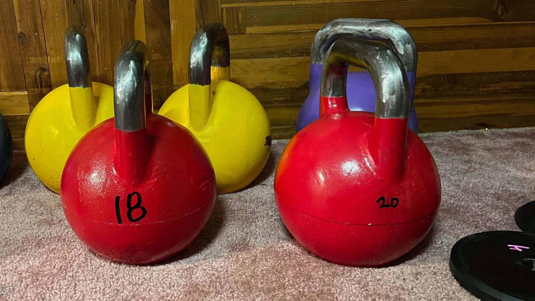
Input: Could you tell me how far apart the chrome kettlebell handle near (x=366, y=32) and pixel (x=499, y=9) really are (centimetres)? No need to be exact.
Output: Around 42 cm, point to point.
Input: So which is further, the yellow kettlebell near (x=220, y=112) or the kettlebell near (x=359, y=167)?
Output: The yellow kettlebell is farther.
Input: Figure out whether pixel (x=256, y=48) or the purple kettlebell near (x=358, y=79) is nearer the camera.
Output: The purple kettlebell near (x=358, y=79), by the look of it.
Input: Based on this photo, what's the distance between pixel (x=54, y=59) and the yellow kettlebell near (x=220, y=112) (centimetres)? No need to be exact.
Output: Estimated: 39 cm.
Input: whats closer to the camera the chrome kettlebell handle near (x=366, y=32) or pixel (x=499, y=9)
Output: Pretty sure it's the chrome kettlebell handle near (x=366, y=32).
